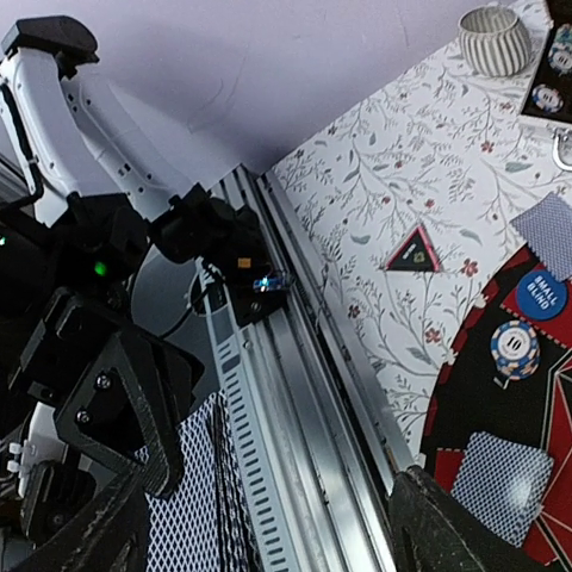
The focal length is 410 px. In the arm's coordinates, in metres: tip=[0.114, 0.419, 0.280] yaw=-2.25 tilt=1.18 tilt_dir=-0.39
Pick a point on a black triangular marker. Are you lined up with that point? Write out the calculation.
Black triangular marker: pixel (414, 256)
Going straight down, the gripper lands at: (456, 509)
Offset right in the picture ≈ 0.015 m, ignoring height (the point only appears left of the landing spot because of the viewpoint)
Offset up in the picture ≈ 0.247 m
Picture right, in the arm's axes = (cos(yaw), sin(yaw)) = (cos(-2.25), sin(-2.25)) = (-0.628, -0.778)
Picture up, in the arm's axes = (-sin(yaw), cos(yaw)) = (0.778, -0.628)
Move = offset right · picture right + offset up · picture up = 0.015 · (-0.628, -0.778) + 0.247 · (0.778, -0.628) = (0.183, -0.167) m
New position = tip + move = (0.114, 0.419) + (0.183, -0.167) = (0.297, 0.252) m
Length of the move = √(0.183² + (-0.167)²) = 0.248 m
Lined up (within 0.02 m)? 0.248 ≥ 0.02, so no
